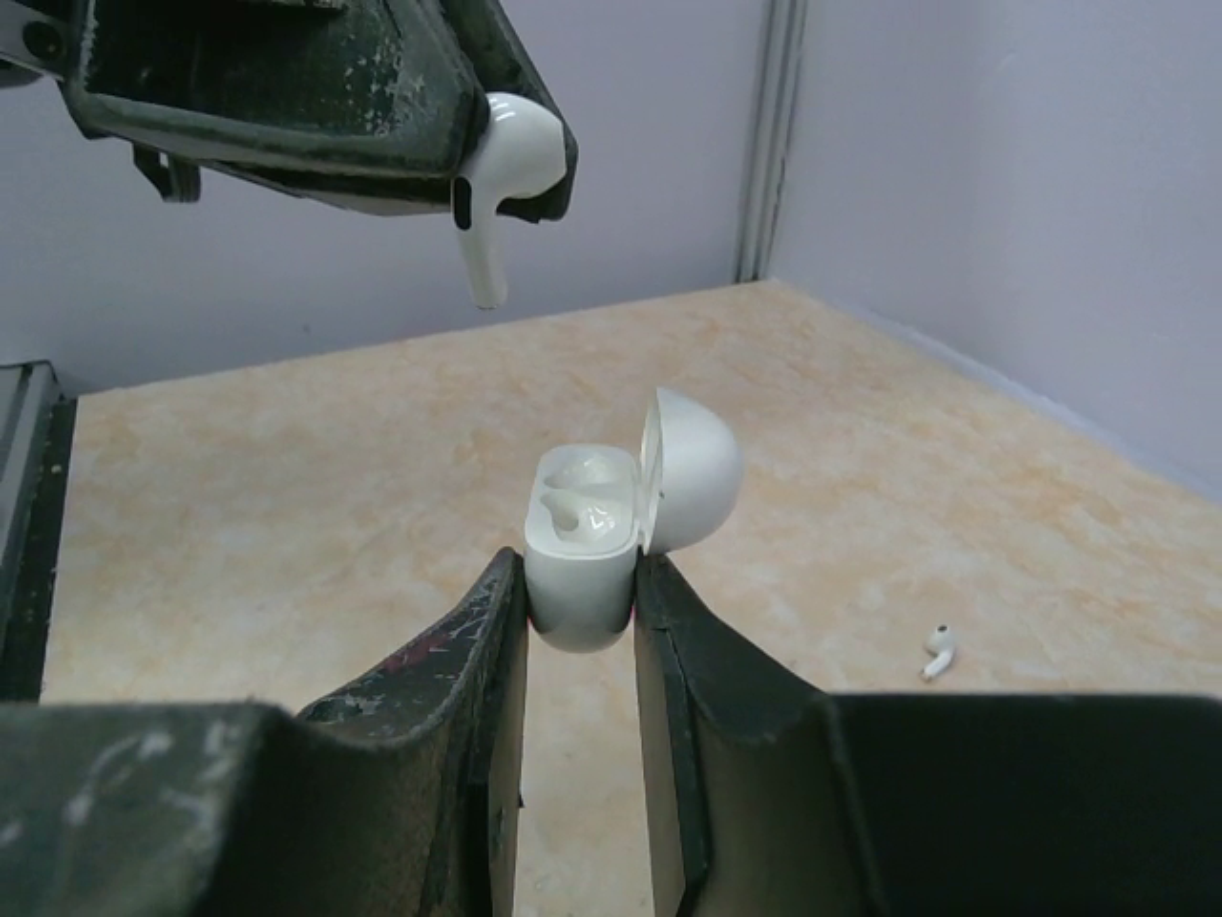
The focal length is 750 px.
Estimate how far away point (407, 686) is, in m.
0.082
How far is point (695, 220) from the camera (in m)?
0.865
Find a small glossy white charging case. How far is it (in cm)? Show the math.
Location: (604, 505)
Edge pixels: (531, 600), (707, 408)
Size in the image = √((707 - 531)² + (600 - 408)²) = 260 px
Real size ≈ 4.7 cm
Distance from the camera = focal length × real size / size in the image = 750 × 4.7 / 260 = 13.6 cm
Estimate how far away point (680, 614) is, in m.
0.108
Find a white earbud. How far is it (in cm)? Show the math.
Location: (516, 161)
Edge pixels: (469, 278), (538, 105)
Size in the image = √((538 - 469)² + (278 - 105)²) = 186 px
Real size ≈ 2.7 cm
Distance from the camera = focal length × real size / size in the image = 750 × 2.7 / 186 = 10.9 cm
